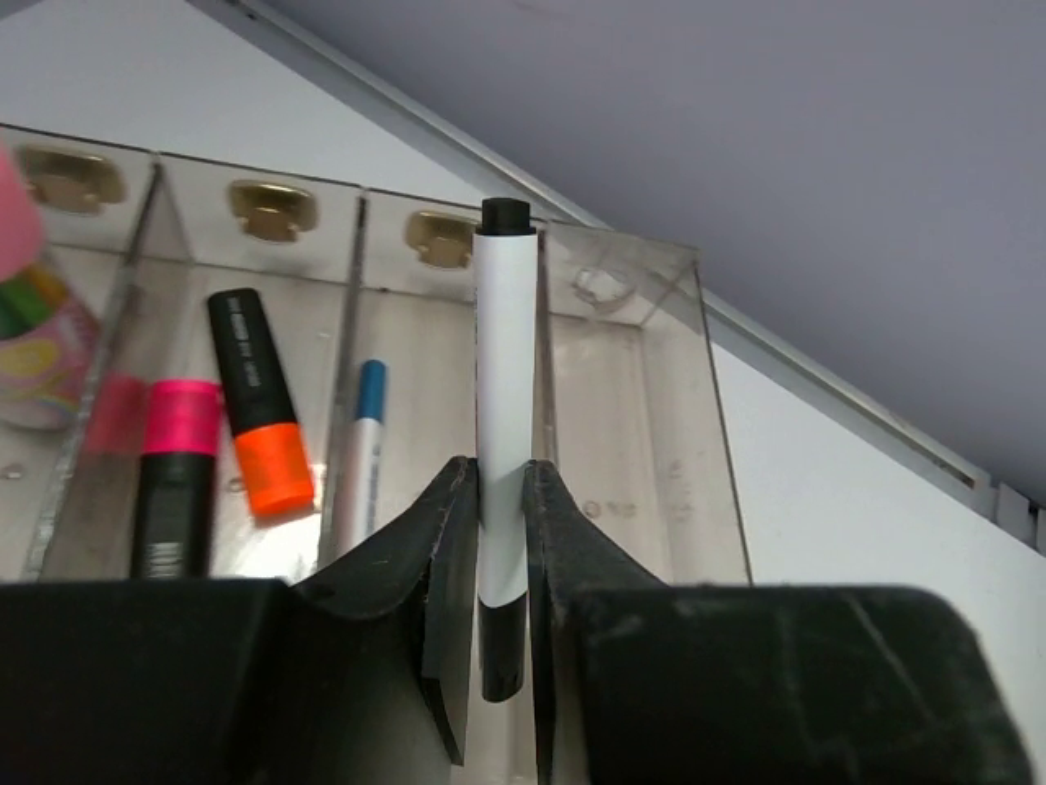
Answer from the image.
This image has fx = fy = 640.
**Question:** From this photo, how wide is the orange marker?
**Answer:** About 1.0 inches.

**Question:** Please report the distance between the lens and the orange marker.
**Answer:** Somewhere near 10.2 inches.

